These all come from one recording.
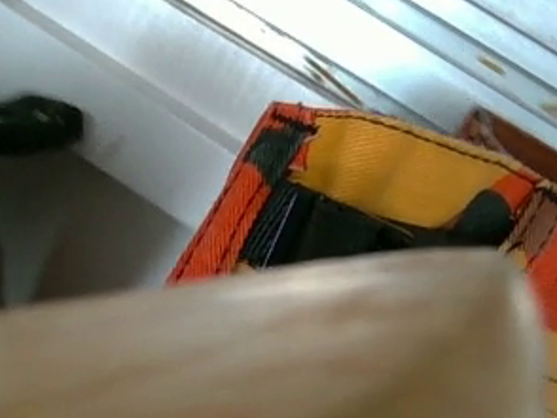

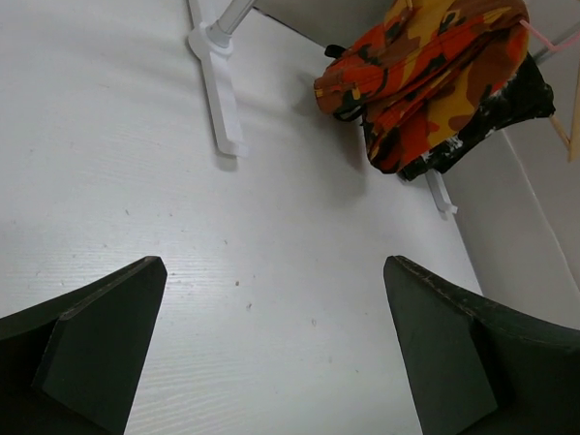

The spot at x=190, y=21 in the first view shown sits 25 centimeters from the camera.
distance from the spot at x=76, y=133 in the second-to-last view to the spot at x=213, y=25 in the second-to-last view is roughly 6 centimeters
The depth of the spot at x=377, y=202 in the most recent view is 64 centimeters.
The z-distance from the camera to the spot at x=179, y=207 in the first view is 24 centimeters.
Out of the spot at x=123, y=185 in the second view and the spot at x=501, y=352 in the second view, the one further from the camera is the spot at x=123, y=185 in the second view.
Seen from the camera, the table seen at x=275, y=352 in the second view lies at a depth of 39 centimeters.
